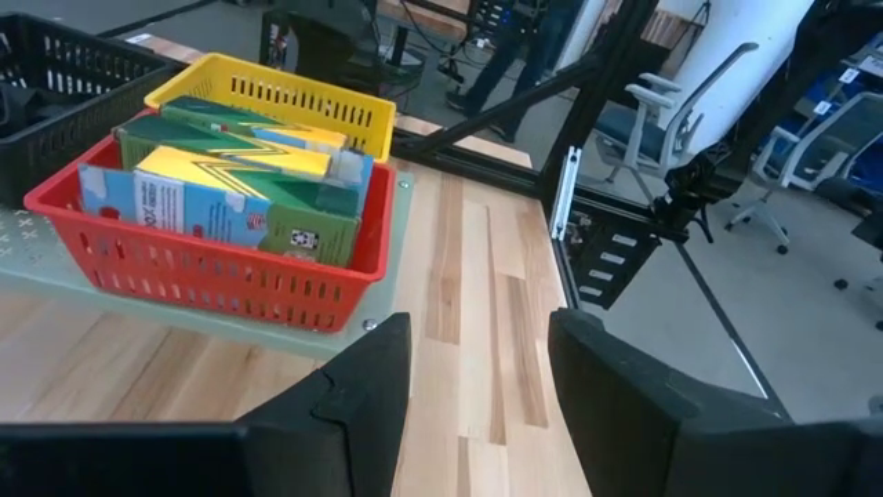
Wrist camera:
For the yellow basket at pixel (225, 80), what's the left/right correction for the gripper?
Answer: Left: 190 millimetres.
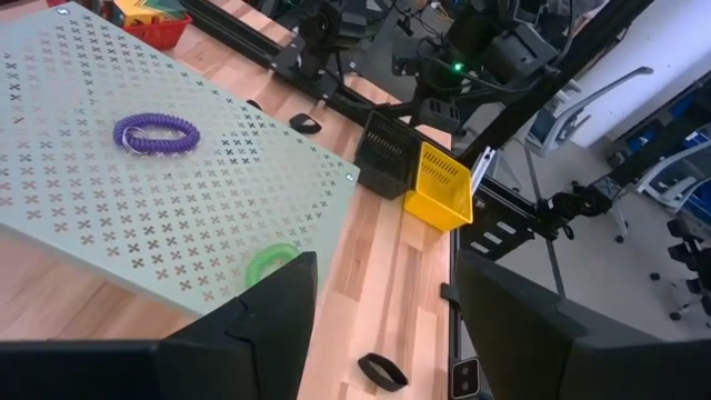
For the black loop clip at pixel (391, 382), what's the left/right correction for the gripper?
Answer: Right: 27 millimetres.
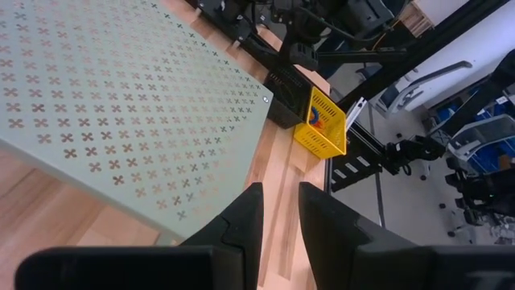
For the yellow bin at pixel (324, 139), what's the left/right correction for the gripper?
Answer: Right: 122 millimetres.
